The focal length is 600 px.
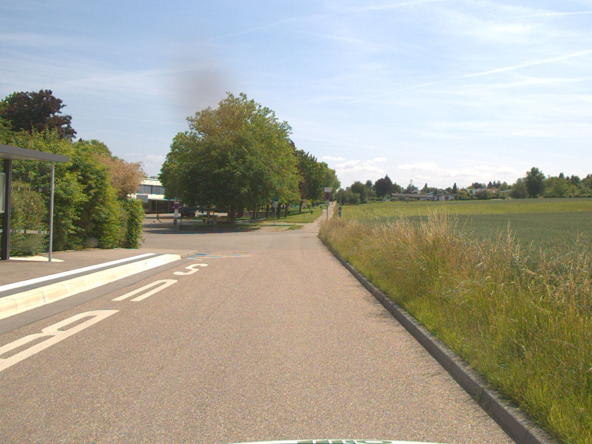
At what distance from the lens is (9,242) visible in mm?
15568

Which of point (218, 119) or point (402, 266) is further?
point (218, 119)

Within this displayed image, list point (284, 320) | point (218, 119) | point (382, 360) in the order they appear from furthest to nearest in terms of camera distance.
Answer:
point (218, 119) → point (284, 320) → point (382, 360)

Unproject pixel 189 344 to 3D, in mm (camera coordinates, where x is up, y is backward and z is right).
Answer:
(-1410, -7257, -1282)

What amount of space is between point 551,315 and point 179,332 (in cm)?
480

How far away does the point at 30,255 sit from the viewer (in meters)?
17.5

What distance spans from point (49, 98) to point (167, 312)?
190 feet

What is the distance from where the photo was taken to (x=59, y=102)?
202ft

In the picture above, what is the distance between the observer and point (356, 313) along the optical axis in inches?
386

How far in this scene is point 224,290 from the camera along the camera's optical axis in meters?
12.7

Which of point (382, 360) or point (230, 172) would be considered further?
point (230, 172)

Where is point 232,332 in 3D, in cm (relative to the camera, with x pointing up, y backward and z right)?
(-141, -806, -85)

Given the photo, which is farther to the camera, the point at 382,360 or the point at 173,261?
the point at 173,261

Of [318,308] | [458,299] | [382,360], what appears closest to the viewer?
[382,360]

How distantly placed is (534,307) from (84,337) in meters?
5.35

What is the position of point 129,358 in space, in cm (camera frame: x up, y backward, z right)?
(-139, -646, -178)

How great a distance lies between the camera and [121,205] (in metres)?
25.1

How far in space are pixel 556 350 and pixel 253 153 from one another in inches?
2575

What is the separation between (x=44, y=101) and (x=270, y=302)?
56189 mm

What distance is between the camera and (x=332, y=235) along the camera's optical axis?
93.4 ft

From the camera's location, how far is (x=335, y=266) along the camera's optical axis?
63.0ft

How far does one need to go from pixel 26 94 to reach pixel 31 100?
106 cm

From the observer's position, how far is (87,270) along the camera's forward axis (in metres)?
14.2
